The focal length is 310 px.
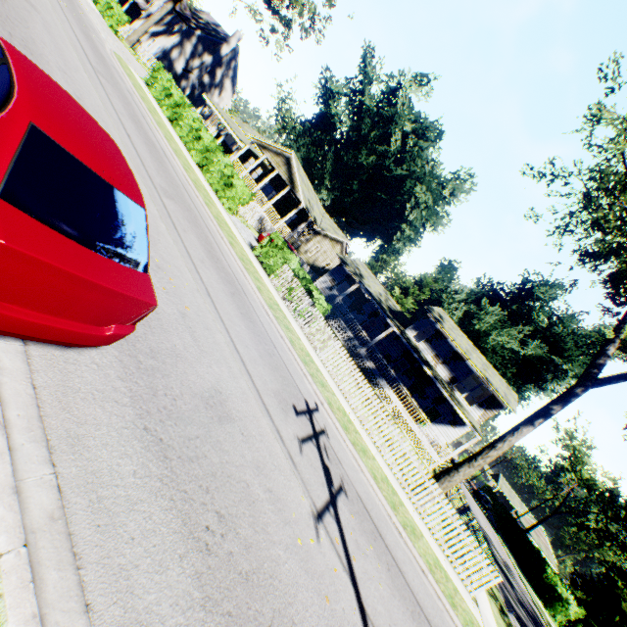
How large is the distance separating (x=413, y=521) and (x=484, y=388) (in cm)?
2358

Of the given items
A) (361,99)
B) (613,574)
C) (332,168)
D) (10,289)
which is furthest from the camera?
(332,168)

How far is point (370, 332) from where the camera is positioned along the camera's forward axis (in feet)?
104

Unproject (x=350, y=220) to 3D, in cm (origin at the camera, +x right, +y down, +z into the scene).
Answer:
(833, -2099, 7106)

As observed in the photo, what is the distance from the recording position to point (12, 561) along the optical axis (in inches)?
79.4

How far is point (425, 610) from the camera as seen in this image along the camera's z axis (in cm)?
715

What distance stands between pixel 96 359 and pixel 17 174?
6.98 ft

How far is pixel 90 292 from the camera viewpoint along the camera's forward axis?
9.05 ft

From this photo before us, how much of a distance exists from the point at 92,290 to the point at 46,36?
13214mm

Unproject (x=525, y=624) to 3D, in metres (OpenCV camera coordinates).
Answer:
(11.32, 16.60, 16.73)

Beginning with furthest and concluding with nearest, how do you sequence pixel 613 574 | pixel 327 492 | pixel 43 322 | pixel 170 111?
pixel 613 574, pixel 170 111, pixel 327 492, pixel 43 322

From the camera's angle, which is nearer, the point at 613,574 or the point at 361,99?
the point at 613,574

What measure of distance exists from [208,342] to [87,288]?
3.76 meters

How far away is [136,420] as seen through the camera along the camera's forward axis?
12.1 ft

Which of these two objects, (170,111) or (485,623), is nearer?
(485,623)

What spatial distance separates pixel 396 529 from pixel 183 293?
8668 millimetres

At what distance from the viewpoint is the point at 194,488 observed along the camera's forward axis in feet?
12.4

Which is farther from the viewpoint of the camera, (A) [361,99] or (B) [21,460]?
(A) [361,99]

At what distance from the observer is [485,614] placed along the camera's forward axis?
10.8 metres

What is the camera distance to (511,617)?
14.9 meters

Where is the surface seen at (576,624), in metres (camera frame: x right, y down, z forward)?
(25.89, 30.62, 30.86)

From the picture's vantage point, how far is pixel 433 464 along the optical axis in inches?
907

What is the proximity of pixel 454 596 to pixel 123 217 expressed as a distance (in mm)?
12583
